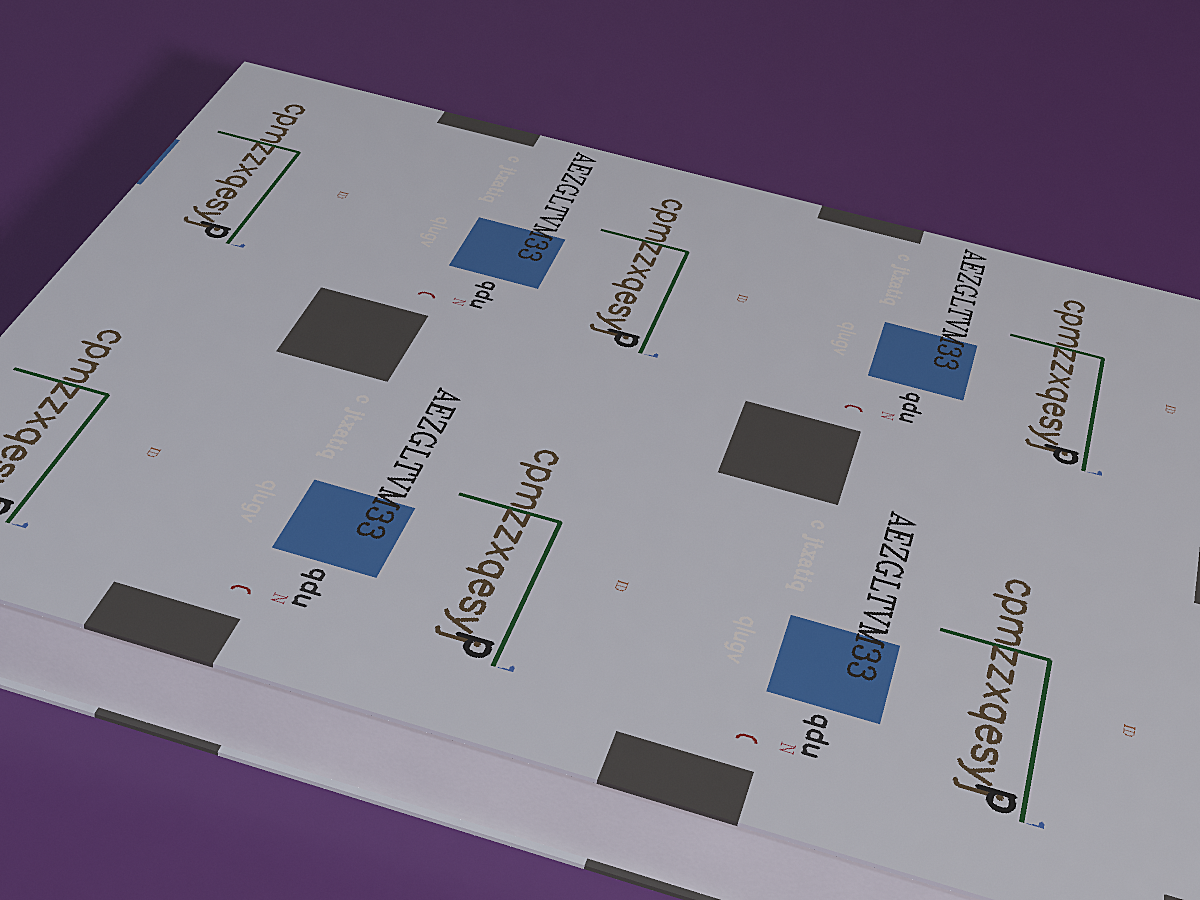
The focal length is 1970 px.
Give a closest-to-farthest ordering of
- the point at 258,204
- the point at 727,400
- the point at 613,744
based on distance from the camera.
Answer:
the point at 613,744 → the point at 727,400 → the point at 258,204

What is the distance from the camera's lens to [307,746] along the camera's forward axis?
32.5cm

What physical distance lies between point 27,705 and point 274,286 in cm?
9.9

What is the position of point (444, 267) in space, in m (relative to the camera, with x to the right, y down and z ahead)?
(-0.032, -0.037, 0.400)

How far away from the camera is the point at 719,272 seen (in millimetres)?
407

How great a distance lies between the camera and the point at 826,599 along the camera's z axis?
1.114ft

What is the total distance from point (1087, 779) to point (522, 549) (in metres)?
0.102

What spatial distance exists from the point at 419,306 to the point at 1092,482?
13.4cm

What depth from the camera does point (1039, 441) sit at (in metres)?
0.377

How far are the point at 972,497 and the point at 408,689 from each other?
0.114 metres

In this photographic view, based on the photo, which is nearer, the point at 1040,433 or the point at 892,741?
the point at 892,741

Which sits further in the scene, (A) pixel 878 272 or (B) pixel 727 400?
(A) pixel 878 272

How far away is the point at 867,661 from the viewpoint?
12.98 inches

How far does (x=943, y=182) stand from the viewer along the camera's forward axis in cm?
48.3

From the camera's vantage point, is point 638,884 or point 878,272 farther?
point 878,272

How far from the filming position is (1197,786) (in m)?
0.316

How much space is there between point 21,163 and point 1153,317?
0.255m

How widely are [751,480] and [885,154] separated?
158 mm

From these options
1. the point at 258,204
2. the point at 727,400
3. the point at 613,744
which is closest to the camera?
the point at 613,744

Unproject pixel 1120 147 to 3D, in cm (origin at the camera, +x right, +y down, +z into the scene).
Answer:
(13.3, -7.7, 50.3)

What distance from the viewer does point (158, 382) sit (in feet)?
1.198

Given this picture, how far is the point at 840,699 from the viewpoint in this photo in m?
0.323

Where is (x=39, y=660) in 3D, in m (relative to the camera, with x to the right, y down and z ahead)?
(-0.095, 0.036, 0.332)
